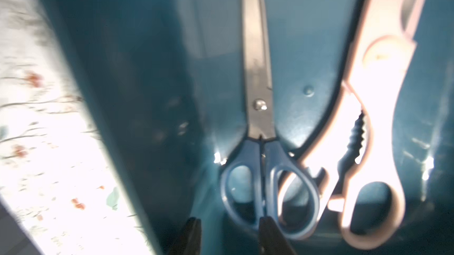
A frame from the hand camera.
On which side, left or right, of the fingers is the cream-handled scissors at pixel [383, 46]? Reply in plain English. That's right.
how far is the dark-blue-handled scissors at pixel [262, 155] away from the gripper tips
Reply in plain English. Around 4.7 cm, I'd say.
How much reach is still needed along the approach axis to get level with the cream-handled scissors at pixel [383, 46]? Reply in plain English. About 2.9 cm.
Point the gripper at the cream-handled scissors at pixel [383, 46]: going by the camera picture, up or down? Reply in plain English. Move up in the image.
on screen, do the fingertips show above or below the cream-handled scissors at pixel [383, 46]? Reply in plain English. The fingertips appear below the cream-handled scissors at pixel [383, 46] in the picture.
